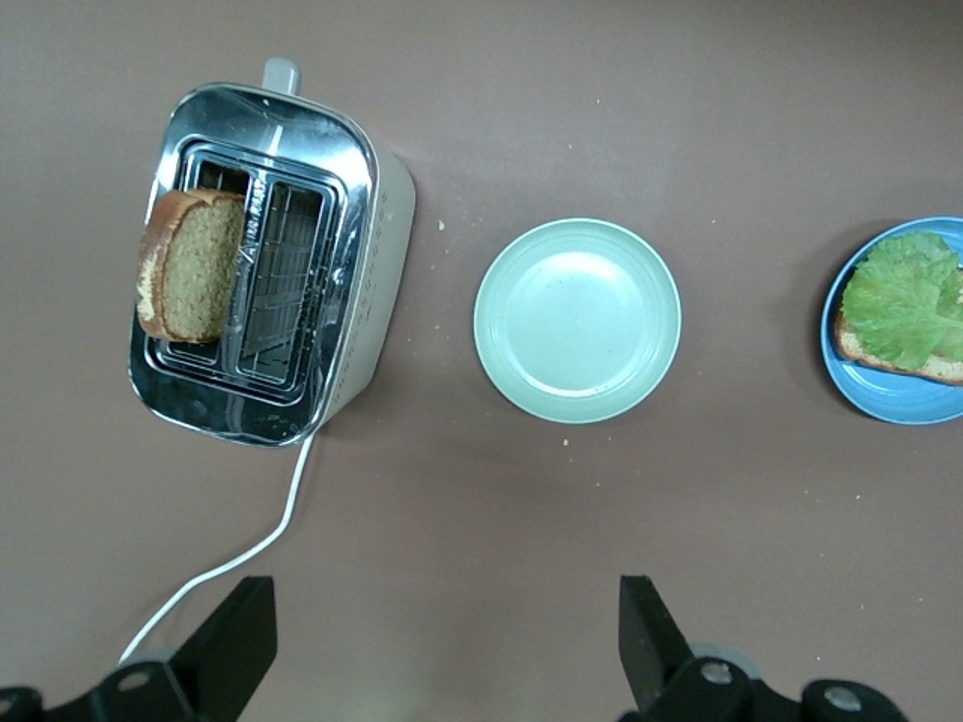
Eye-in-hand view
Once the photo is flipped left to right, which side of the frame holds the toaster, left or right?

Right

With columns numbered from the right edge, is the column shift that would bring the toaster to the centre negative or positive?

Negative

